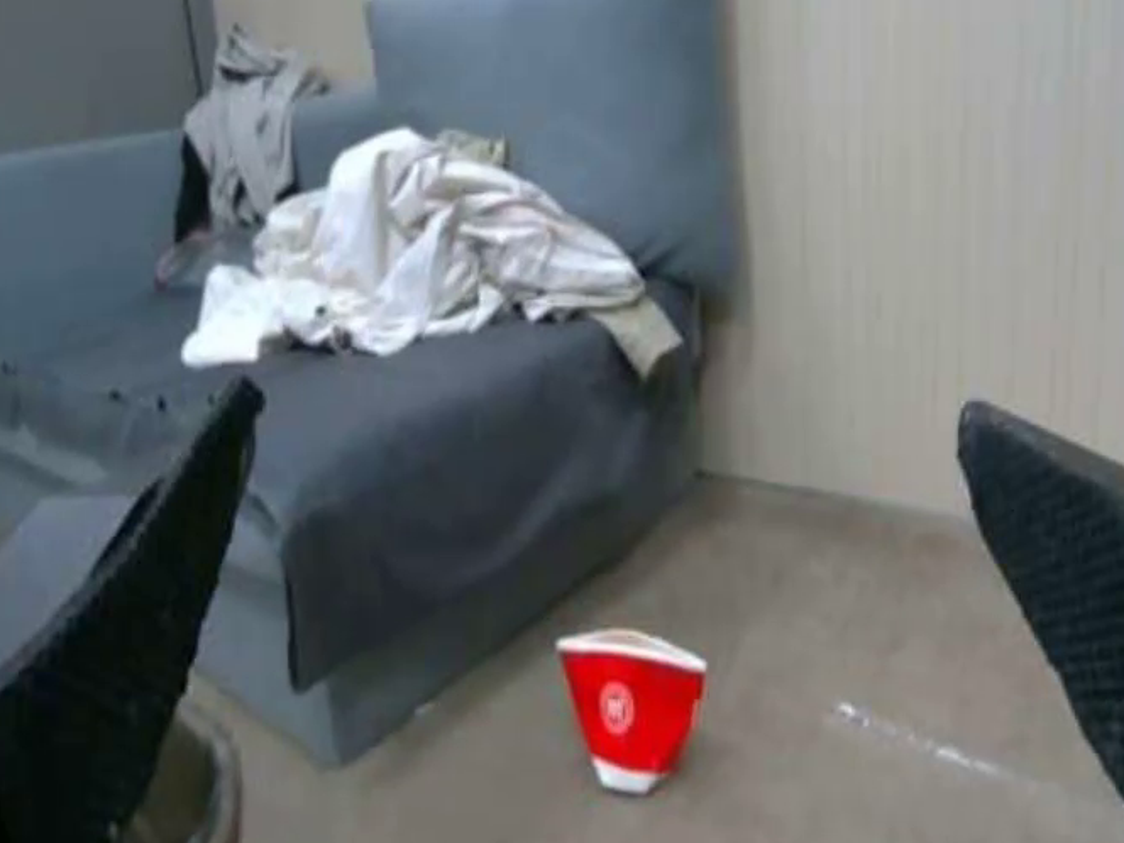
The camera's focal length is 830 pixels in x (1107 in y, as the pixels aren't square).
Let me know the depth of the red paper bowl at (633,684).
Approximately 78.7 cm.
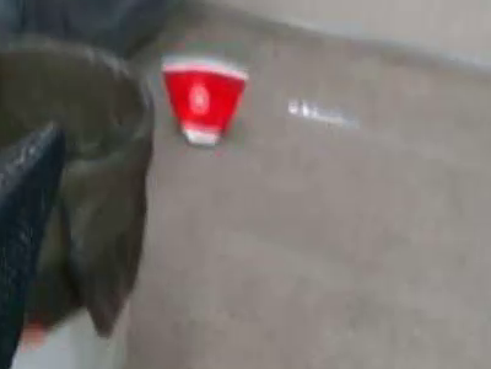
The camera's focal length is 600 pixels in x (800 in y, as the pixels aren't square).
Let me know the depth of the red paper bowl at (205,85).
Approximately 106.9 cm.
